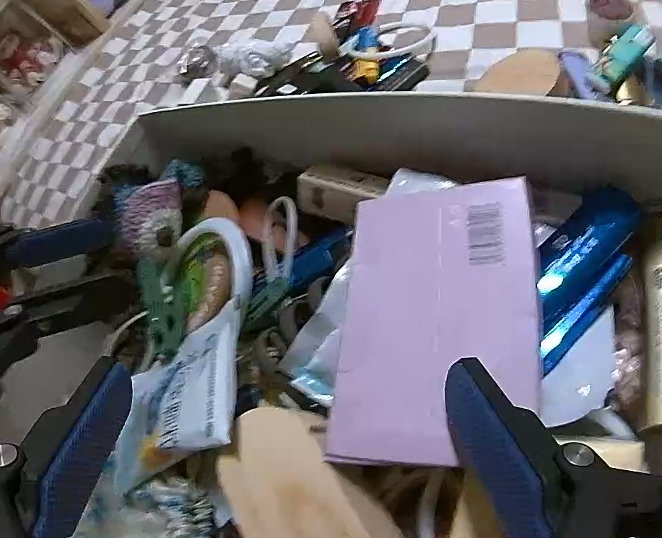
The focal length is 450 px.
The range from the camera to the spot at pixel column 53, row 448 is 7.0 centimetres.
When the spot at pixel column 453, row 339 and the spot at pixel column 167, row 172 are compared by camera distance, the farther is the spot at pixel column 167, row 172.
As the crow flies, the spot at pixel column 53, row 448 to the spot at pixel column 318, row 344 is 10.1 centimetres.
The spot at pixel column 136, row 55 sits 58.9 centimetres from the camera.
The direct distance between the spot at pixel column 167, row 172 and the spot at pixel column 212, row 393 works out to 13.6 centimetres.
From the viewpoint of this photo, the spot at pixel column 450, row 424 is 11.5 centimetres away.
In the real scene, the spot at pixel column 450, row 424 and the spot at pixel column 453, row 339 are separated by 2.5 centimetres, point to point.
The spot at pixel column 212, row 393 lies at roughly 16.7 centimetres from the camera.
